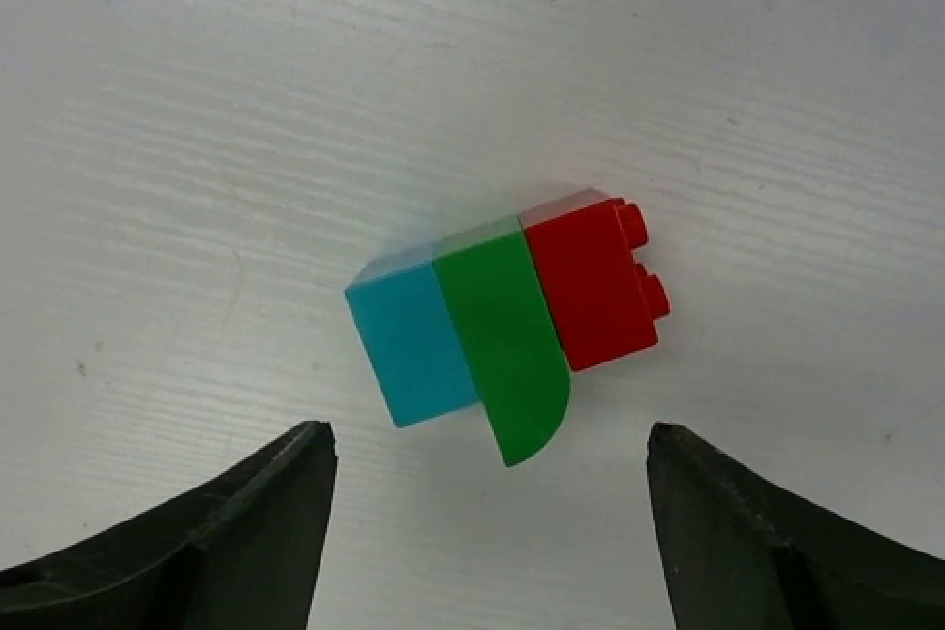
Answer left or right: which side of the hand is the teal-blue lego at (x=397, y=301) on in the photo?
left
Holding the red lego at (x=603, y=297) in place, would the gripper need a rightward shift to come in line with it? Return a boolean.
true
